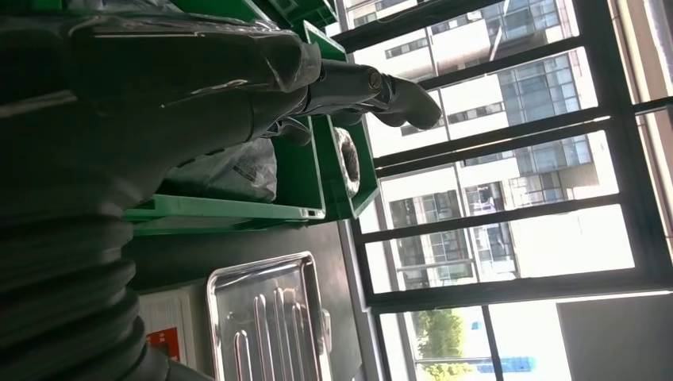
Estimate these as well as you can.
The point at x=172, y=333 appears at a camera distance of 10.1 inches.
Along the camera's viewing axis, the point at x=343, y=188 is 21.8 inches out.
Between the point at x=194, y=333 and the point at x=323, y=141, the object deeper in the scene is the point at x=323, y=141.
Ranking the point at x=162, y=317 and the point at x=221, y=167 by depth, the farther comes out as the point at x=221, y=167.
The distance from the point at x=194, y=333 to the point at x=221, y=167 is 6.3 inches.
